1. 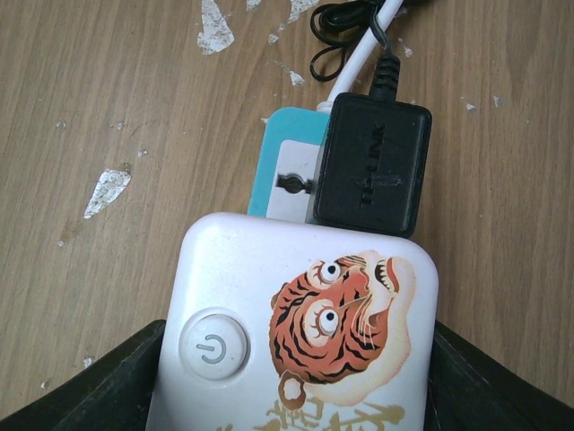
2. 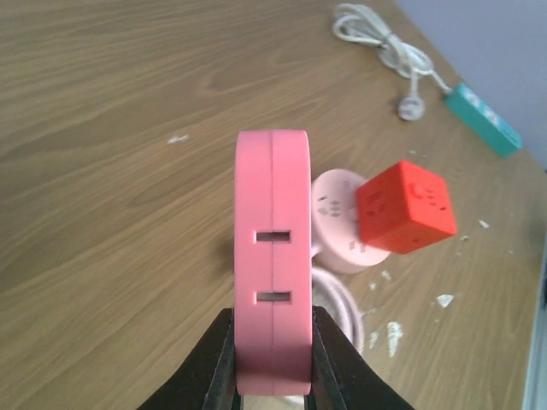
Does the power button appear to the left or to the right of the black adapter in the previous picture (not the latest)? Left.
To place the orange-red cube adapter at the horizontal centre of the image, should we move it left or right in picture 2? Left.
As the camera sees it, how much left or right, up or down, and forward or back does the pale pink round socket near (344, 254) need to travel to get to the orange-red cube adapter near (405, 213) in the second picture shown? Right by 1.7 inches, up by 1.4 inches, back by 1.1 inches.
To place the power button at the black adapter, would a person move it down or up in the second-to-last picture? Up.
